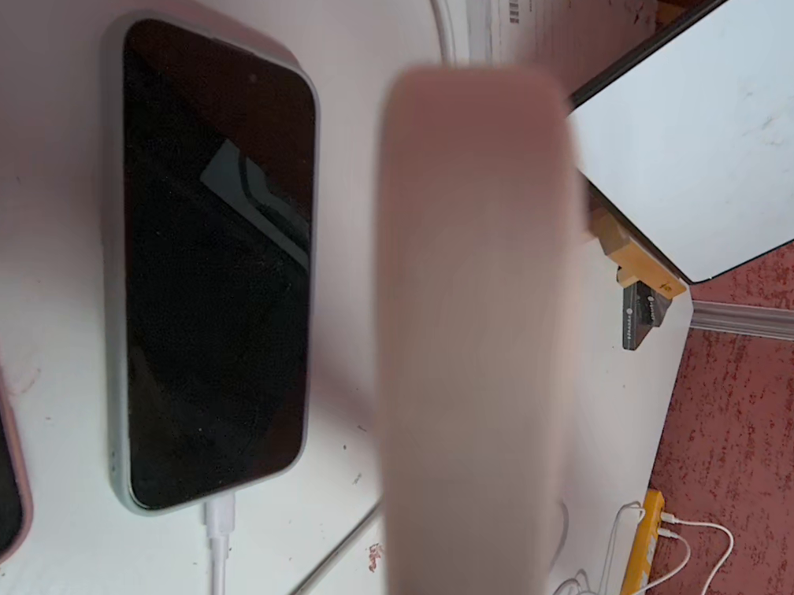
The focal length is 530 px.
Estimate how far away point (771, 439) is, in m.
0.792
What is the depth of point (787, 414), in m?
0.797
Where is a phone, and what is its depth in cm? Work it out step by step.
Location: (209, 239)
Edges: (110, 262), (310, 270)
Size in the image = √((310 - 110)² + (270 - 262)²) = 200 px
Physical size ≈ 7.1 cm
Depth = focal length · physical size / size in the image = 530 · 7.1 / 200 = 18.8 cm
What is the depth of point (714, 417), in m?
0.841
